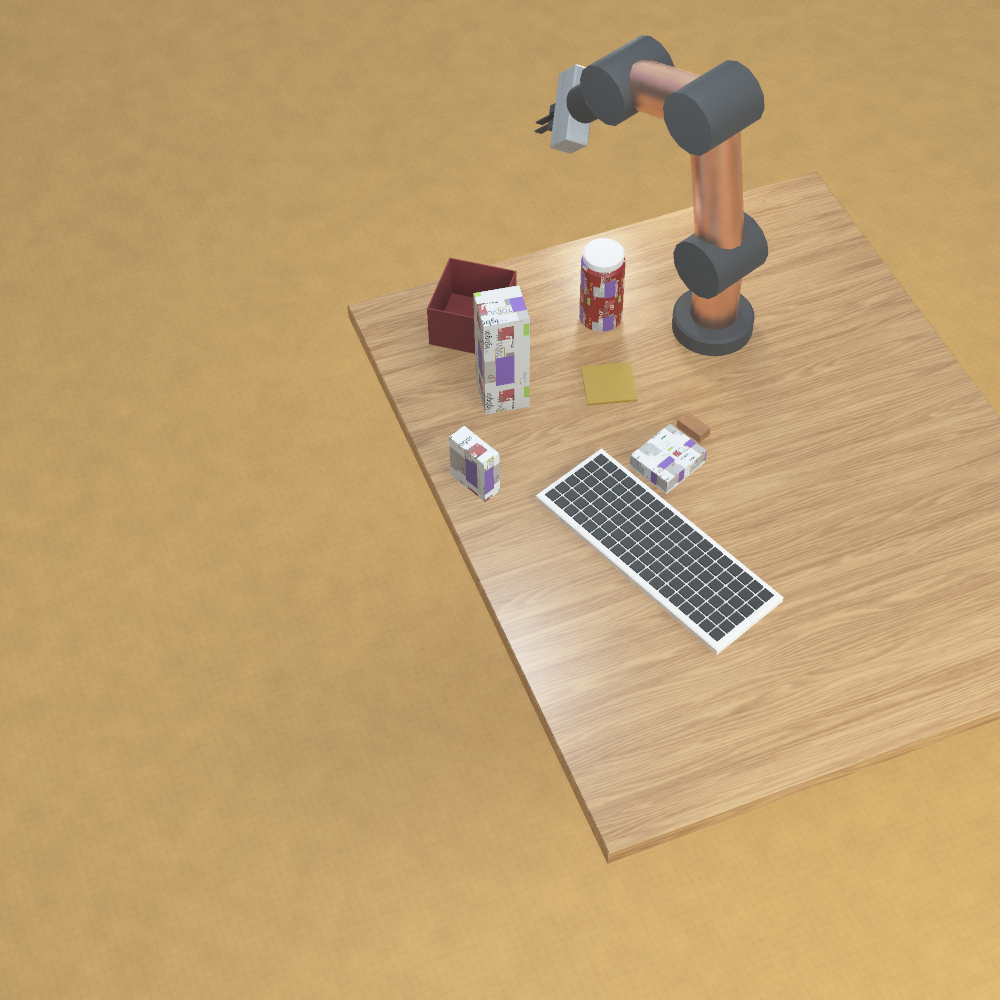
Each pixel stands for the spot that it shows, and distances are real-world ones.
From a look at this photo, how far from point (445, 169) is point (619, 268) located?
4.311 ft

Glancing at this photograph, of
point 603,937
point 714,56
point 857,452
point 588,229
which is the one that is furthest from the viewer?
point 714,56

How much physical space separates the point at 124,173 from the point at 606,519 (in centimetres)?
183.8

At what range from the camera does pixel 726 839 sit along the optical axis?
2.929 m

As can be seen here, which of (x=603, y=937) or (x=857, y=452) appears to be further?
(x=603, y=937)

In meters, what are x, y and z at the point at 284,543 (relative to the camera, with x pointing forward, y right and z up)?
(3.308, -0.394, -0.079)

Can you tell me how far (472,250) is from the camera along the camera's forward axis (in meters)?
3.772

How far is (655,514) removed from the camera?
2.559 meters

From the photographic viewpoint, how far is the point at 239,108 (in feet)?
13.321

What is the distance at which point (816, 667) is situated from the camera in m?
2.415

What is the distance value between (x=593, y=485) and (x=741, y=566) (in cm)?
24.6

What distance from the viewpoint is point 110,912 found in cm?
286.3

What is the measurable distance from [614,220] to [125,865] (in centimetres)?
171.1

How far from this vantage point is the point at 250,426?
3482 mm

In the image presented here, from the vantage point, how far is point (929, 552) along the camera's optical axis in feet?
8.299

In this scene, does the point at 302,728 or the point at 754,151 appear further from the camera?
the point at 754,151

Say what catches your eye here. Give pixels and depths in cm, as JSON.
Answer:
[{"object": "tile", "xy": [609, 383], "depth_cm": 272.5}, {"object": "block", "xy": [693, 427], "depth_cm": 265.4}]

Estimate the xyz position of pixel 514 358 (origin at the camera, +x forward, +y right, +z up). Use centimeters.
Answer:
(261.2, 2.1, 20.4)
